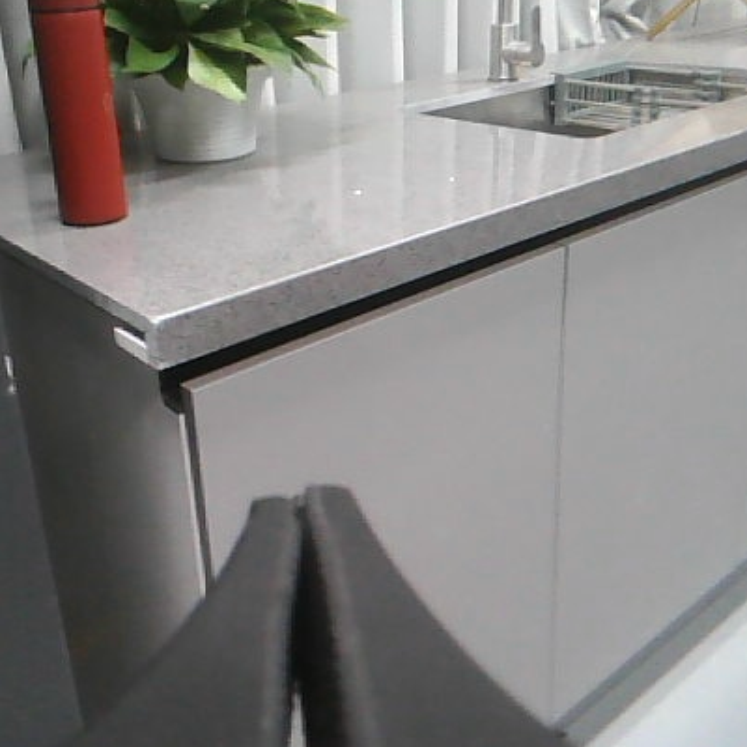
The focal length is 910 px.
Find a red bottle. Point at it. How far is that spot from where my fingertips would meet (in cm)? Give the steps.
Where the fingertips would meet: at (309, 548), depth ~ 11.7 cm
Red bottle: at (62, 0), depth ~ 80.4 cm
Ahead = object depth - fingertip depth = 80.4 - 11.7 = 68.7 cm
Right of the fingertips ~ -21.2 cm
Down from the fingertips ~ -29.3 cm
Straight-line distance = sqrt(ahead**2 + right**2 + down**2) = sqrt(68.7**2 + (-21.2)**2 + (-29.3)**2) = 77.6 cm
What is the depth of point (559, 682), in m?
1.195
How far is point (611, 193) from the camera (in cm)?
99.2
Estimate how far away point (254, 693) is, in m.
0.071
